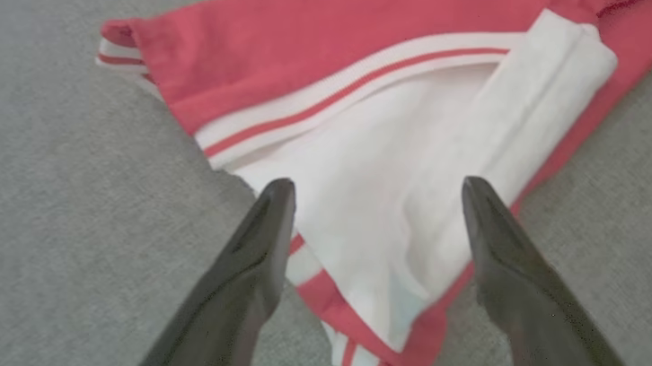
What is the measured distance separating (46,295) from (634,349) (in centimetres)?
20.3

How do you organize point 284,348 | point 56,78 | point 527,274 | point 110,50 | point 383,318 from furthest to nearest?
point 56,78
point 110,50
point 284,348
point 383,318
point 527,274

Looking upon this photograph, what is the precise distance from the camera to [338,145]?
0.145 meters

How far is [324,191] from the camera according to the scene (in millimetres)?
139

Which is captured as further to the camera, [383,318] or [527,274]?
[383,318]

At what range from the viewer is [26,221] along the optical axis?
7.01 inches

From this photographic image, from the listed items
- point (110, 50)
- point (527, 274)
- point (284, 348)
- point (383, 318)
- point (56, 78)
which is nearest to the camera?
point (527, 274)

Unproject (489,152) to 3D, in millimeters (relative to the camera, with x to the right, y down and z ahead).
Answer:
(53, -10, 136)

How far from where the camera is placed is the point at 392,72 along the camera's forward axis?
15.4 centimetres

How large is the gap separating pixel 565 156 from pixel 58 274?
19.0cm

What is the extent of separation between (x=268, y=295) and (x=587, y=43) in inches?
5.52

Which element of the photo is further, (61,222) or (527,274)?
(61,222)

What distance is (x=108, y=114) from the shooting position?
19.4cm

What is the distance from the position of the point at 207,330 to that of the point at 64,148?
0.153 m

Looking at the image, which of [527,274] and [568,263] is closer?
[527,274]

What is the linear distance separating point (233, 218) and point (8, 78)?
0.137 m

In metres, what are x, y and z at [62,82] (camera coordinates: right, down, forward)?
(-0.118, -0.046, 0.207)

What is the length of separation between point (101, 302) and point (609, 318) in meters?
0.175

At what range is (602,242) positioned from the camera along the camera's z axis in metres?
0.151

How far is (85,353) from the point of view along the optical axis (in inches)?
6.10

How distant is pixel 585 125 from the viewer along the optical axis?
0.158 m

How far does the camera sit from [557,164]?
0.157 m

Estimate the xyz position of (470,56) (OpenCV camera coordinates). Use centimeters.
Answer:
(5.2, -4.6, 15.3)
